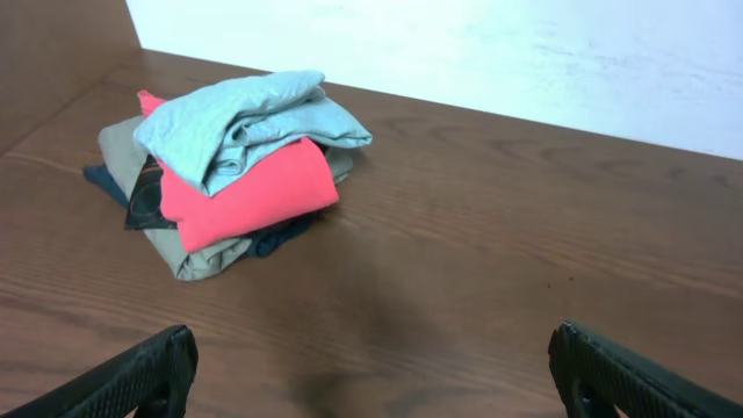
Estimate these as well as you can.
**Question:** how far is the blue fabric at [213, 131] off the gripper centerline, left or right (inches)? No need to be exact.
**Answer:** From here, 6 in left.

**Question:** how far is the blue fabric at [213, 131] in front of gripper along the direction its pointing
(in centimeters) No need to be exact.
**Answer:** About 29 cm, forward only.

